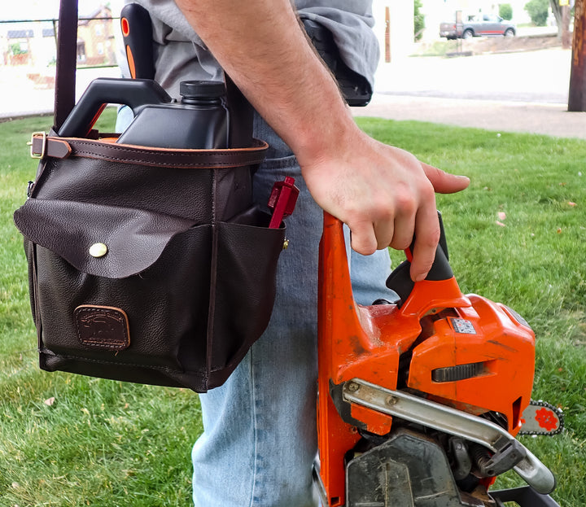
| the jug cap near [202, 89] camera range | 118.4 centimeters. |
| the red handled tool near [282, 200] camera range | 124.9 centimeters. |
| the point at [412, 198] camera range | 118.5 centimeters. |
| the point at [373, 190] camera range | 117.2 centimeters. |
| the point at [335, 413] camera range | 136.6 centimeters. |
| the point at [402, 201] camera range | 117.9 centimeters. |
